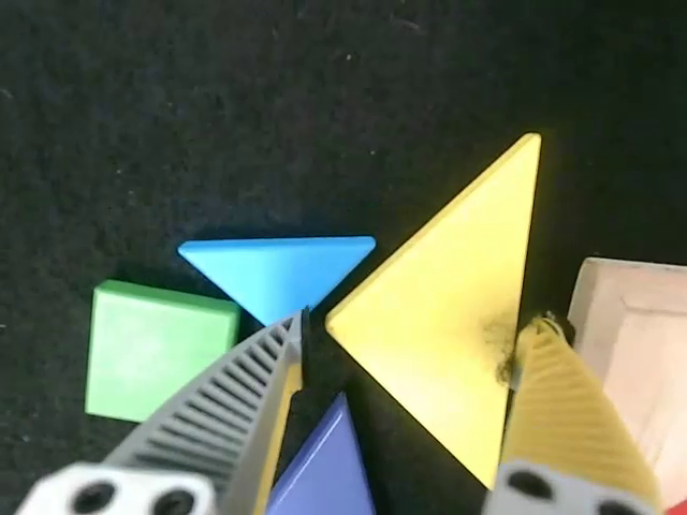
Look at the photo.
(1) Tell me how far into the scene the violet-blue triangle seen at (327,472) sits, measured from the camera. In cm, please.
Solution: 12.9 cm
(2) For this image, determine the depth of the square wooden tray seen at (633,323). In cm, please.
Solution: 12.1 cm
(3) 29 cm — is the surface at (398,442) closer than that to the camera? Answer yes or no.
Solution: yes
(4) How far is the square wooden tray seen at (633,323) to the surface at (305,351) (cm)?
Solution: 8.1 cm
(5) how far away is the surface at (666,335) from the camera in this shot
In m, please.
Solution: 0.122 m
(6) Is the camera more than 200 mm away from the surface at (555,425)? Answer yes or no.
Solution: no
